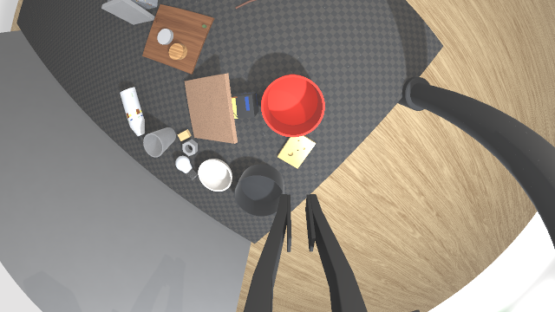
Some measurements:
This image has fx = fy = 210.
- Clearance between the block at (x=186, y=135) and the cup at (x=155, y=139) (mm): 11
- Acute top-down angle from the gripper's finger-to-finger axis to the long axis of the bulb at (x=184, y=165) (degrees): 55
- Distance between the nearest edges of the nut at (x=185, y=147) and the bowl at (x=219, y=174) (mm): 34
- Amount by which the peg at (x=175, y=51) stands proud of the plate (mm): 22
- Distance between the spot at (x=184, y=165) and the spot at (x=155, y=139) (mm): 110
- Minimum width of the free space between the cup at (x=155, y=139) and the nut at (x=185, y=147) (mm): 31
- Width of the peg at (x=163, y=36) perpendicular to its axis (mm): 42
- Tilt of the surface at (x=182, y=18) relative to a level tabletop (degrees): 0
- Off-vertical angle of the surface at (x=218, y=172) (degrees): 90
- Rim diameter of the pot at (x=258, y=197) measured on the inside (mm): 126
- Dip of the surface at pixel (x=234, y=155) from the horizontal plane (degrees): 0
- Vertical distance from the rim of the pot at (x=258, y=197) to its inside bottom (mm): 63
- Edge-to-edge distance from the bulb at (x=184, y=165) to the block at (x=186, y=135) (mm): 42
